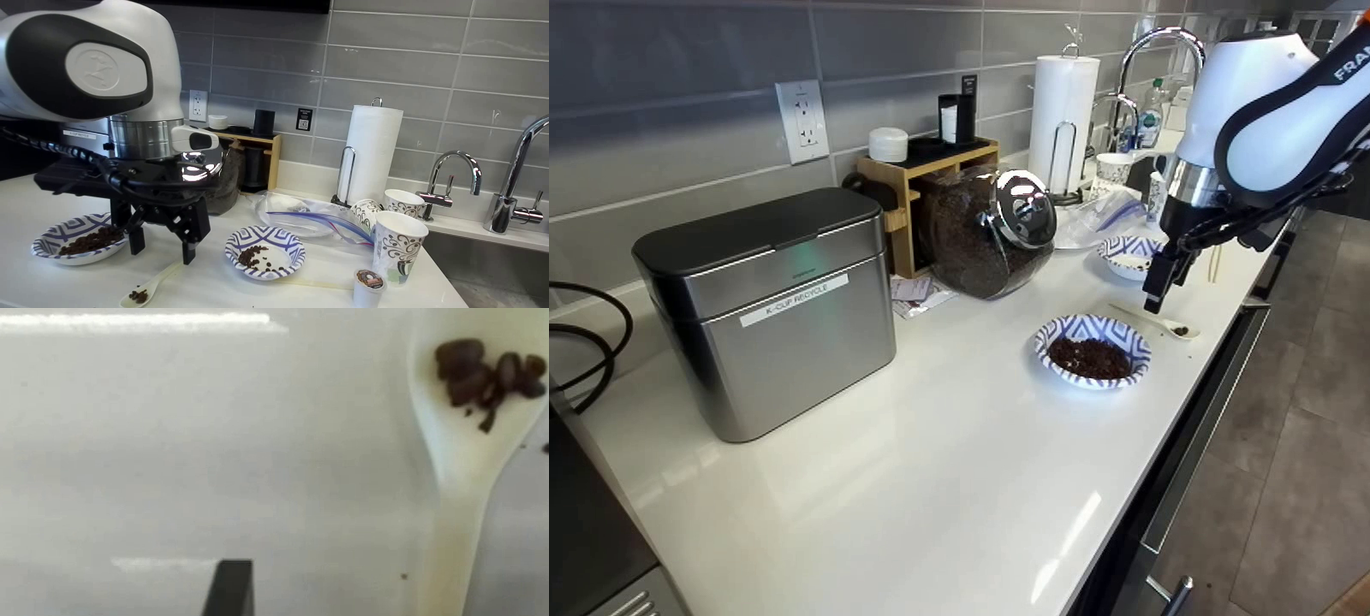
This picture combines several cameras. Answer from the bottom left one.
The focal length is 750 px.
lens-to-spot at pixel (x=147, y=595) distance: 22.1 centimetres
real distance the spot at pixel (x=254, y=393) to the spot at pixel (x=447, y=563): 7.0 centimetres
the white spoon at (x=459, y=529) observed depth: 19.8 centimetres
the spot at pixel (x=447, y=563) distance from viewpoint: 20.3 centimetres
